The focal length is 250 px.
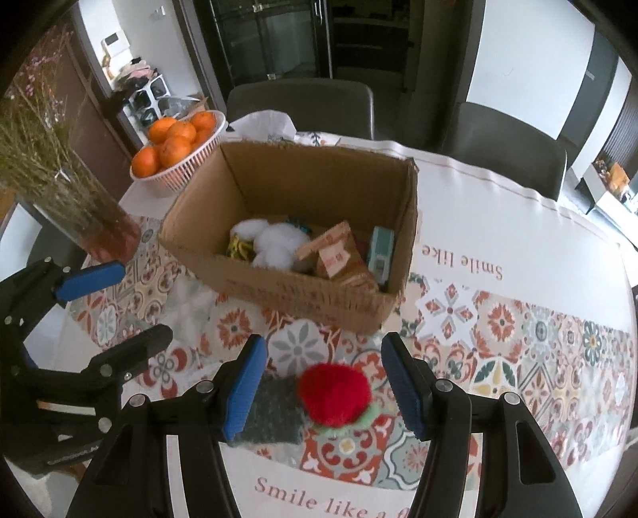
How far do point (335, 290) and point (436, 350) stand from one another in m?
0.20

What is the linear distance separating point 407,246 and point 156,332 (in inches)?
7.09

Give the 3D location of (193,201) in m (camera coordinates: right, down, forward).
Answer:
(-0.148, -0.083, 0.245)

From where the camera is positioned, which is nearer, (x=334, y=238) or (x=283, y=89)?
(x=334, y=238)

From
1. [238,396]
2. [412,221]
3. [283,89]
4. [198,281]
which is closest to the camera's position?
[238,396]

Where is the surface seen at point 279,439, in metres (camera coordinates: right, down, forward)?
(-0.046, 0.176, 0.216)

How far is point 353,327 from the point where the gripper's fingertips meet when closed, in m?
0.14

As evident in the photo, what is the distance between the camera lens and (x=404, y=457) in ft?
0.74

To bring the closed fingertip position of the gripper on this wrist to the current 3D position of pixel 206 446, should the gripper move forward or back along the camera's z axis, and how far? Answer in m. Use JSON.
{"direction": "back", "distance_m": 0.080}

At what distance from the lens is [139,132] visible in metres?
1.26

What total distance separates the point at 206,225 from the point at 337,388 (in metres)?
0.24

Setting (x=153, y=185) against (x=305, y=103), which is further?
(x=305, y=103)

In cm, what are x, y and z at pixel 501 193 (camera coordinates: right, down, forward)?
(36.9, -16.8, 39.1)

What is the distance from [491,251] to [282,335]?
0.35 m

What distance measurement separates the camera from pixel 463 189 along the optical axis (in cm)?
39.7

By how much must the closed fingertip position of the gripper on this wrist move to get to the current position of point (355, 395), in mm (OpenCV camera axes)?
(31, 80, 87)

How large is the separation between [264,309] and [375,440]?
0.22 meters

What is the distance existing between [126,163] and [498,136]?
234.2cm

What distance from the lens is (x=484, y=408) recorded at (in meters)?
0.06

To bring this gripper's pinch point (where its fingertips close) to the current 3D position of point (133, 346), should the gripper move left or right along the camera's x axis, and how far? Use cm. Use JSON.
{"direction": "left", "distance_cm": 9.7}

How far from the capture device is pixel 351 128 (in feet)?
1.52

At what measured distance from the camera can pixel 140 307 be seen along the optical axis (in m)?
0.34

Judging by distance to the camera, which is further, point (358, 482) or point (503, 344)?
point (503, 344)

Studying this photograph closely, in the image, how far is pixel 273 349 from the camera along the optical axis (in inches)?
11.83

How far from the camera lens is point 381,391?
0.27 meters

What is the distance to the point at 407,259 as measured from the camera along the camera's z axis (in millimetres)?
174

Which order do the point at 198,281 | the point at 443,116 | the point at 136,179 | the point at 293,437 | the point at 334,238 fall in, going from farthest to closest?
the point at 443,116 → the point at 136,179 → the point at 198,281 → the point at 334,238 → the point at 293,437
